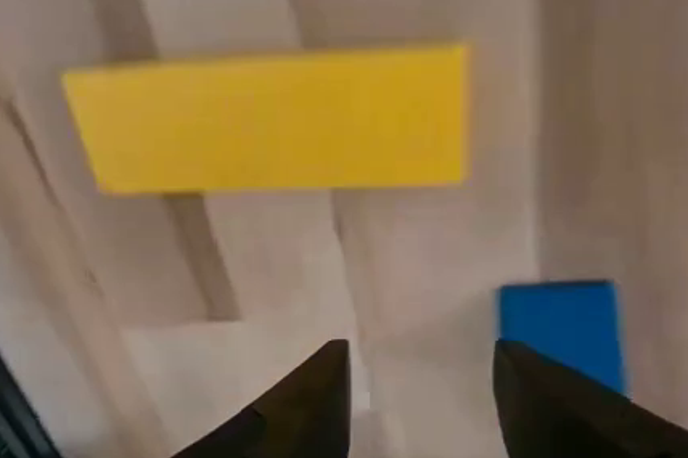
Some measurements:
**Question:** The blue block near (x=556, y=315) is not as close as the yellow block near (x=307, y=119) to which side edge of the photo, right or left?
**Answer:** left

**Question:** From the middle of the image, which direction, left or right, should a sideways sweep go so that it reaches the border having never met the blue block near (x=556, y=315)?
**Answer:** left

